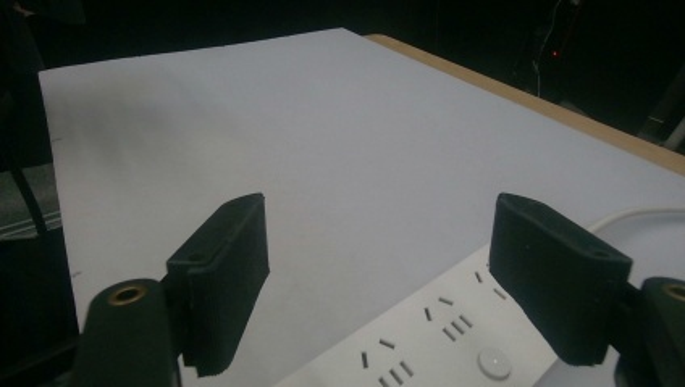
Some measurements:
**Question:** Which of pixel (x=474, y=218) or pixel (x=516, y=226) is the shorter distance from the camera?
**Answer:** pixel (x=516, y=226)

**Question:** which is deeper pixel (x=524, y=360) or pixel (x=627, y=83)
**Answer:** pixel (x=627, y=83)

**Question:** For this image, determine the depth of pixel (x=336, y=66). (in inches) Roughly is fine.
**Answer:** 22

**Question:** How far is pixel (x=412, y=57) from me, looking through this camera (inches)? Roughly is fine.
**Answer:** 25

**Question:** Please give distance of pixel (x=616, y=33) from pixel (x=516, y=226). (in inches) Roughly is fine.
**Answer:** 70

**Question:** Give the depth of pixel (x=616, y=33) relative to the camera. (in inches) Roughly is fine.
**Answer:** 54

